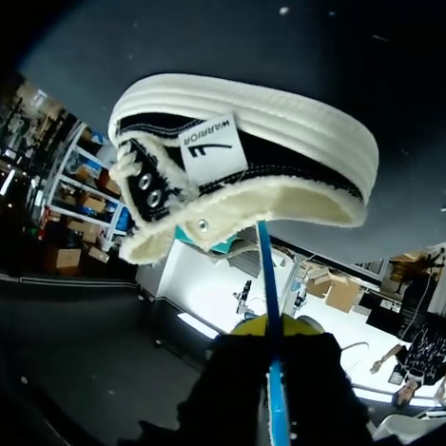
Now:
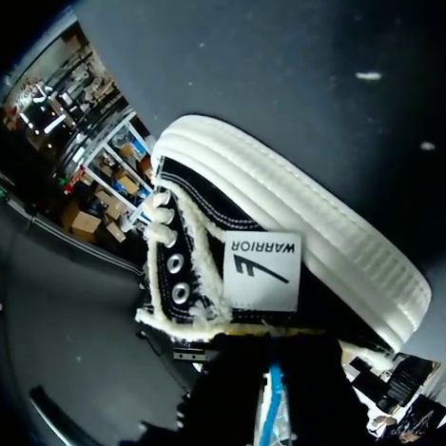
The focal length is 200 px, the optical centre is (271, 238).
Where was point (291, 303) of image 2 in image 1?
[241, 162]
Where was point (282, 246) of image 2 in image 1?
[220, 124]
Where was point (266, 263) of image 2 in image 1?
[212, 141]
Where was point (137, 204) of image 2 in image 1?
[109, 220]
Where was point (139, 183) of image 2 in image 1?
[104, 198]
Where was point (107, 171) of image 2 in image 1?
[71, 200]
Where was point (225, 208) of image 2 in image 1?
[174, 123]
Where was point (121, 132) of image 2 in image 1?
[72, 158]
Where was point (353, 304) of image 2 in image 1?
[294, 146]
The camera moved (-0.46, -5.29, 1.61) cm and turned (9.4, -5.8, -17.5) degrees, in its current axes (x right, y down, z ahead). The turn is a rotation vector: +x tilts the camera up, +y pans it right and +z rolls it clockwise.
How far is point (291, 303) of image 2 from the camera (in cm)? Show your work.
Same point in image 1: (241, 162)
Lens distortion: too large to triangulate
Estimated depth ≈ 8.6 cm
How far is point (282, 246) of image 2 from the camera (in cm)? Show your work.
Same point in image 1: (220, 124)
Lens distortion: too large to triangulate
Estimated depth ≈ 8.7 cm
